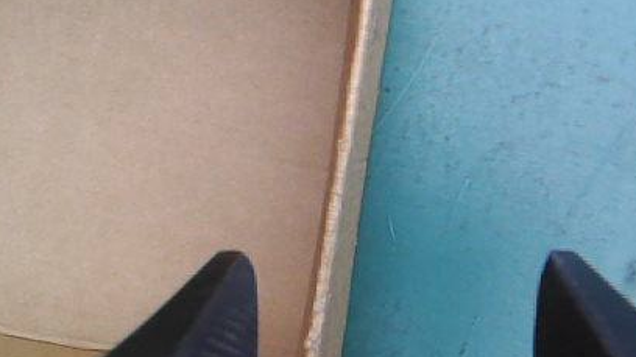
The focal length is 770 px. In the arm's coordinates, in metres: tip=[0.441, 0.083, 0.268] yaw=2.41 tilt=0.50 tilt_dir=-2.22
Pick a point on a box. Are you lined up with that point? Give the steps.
Box: pixel (120, 80)
Spot straight below the gripper: (405, 247)
Error right in the image ≈ -0.119 m
Error up in the image ≈ 0.067 m
Image right, in the arm's axes = (cos(yaw), sin(yaw)) = (cos(2.41), sin(2.41)) = (-0.744, 0.668)
Image up, in the arm's axes = (-sin(yaw), cos(yaw)) = (-0.668, -0.744)
Move = error right × image right + error up × image up = -0.119 × (-0.744, 0.668) + 0.067 × (-0.668, -0.744) = (0.044, -0.129) m
Target = tip + move = (0.441, 0.083) + (0.044, -0.129) = (0.485, -0.046) m
Distance to move = √(0.044² + (-0.129)²) = 0.136 m
Lined up (within 0.02 m)? 0.136 ≥ 0.02, so no
